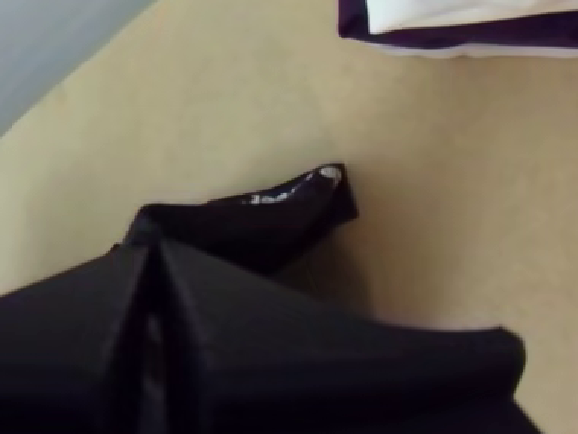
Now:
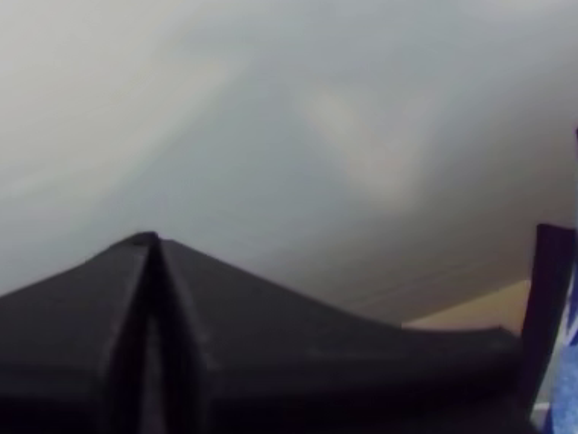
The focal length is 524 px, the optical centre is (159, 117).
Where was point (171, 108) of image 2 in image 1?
out of view
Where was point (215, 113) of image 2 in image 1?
out of view
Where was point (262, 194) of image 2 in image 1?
out of view
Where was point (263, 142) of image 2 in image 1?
out of view
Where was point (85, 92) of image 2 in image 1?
out of view
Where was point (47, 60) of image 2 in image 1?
out of view
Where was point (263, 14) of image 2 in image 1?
out of view
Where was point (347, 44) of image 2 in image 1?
out of view
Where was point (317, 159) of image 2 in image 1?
out of view
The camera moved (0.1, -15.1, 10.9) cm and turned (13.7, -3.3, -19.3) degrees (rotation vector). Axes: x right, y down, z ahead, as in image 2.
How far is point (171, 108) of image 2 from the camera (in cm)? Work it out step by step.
Same point in image 1: out of view, so can't triangulate
Depth ≈ 33.0 cm
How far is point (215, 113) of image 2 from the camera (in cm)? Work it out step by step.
Same point in image 1: out of view, so can't triangulate
Depth ≈ 33.0 cm
